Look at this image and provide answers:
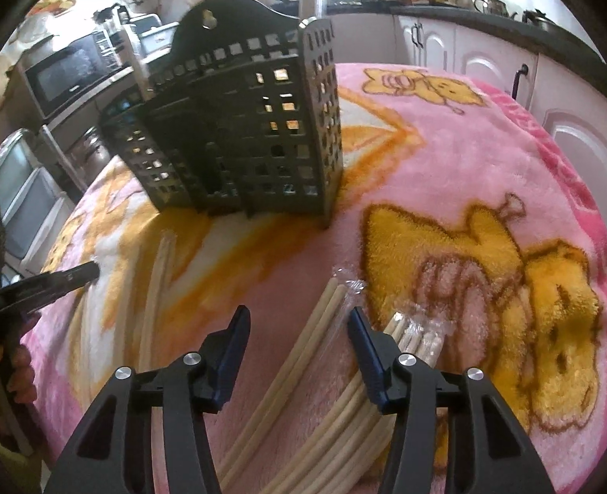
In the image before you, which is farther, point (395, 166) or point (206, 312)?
point (395, 166)

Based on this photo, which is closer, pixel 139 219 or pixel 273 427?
pixel 273 427

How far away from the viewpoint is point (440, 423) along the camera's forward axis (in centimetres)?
7.8

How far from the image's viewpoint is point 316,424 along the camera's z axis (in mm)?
91

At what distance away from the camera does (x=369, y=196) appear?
0.164m

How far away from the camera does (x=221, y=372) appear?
0.073 metres

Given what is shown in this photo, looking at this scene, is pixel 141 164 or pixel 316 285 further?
pixel 141 164

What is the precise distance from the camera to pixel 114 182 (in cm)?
29.1

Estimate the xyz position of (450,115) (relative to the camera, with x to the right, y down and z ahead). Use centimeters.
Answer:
(18.0, -16.2, 22.3)

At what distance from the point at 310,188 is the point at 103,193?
1.159 ft

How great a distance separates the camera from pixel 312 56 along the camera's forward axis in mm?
85

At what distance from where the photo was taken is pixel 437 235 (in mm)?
137

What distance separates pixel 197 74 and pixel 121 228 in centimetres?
17.7

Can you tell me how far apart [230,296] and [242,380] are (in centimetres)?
5.2

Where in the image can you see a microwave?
(73, 76)

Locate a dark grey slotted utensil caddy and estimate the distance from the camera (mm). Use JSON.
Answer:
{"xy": [243, 139], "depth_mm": 122}

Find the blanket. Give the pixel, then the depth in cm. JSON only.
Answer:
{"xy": [479, 171], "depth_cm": 16.2}

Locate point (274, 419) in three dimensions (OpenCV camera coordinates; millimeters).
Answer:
(-14, 83, 96)

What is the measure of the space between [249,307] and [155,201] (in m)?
0.149

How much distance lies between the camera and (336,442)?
83 millimetres
